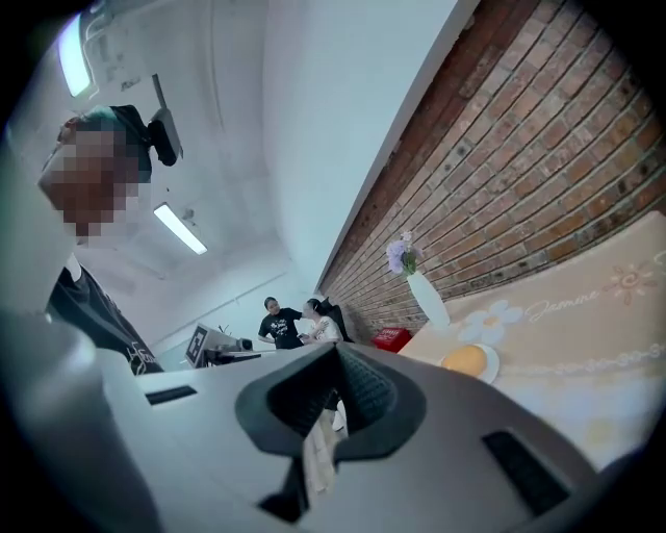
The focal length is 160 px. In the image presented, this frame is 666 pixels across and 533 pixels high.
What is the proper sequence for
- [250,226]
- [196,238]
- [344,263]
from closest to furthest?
[344,263]
[196,238]
[250,226]

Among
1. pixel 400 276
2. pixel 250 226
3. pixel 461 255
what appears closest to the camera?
pixel 461 255

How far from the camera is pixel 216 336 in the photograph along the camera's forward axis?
0.191 m

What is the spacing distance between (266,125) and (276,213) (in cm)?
153.9

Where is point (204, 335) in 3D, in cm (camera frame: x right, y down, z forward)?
(-19.2, 10.3, 18.1)

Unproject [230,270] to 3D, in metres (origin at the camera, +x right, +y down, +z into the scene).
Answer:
(-2.306, 0.103, 3.105)

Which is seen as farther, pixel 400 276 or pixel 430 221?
pixel 400 276

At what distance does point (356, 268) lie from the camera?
1.477 metres

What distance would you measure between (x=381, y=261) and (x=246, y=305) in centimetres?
295.5

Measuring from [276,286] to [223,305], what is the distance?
120.9 centimetres

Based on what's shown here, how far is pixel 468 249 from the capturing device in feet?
1.800

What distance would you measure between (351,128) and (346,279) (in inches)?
57.59

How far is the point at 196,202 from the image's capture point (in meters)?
1.755

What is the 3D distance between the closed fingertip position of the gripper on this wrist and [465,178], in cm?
70.3

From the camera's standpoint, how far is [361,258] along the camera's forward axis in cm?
132.5

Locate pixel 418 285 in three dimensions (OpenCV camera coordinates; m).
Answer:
(0.278, 0.067, 0.483)

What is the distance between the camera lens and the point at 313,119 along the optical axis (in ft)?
2.450

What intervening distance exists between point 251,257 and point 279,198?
1.809 metres

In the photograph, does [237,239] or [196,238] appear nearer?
[196,238]

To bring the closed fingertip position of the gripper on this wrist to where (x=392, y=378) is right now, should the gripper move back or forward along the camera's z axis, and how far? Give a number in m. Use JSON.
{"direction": "back", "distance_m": 0.050}

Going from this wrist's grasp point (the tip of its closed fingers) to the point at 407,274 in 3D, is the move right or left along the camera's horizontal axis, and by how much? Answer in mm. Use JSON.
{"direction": "right", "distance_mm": 250}

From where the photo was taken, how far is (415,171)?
1.965 feet

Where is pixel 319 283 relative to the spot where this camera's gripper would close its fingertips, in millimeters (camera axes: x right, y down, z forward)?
(-242, 251, 2491)

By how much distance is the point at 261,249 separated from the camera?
11.198 feet

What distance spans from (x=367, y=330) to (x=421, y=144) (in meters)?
1.972

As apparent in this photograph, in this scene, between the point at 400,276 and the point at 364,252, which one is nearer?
the point at 400,276

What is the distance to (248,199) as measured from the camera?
231.8 cm
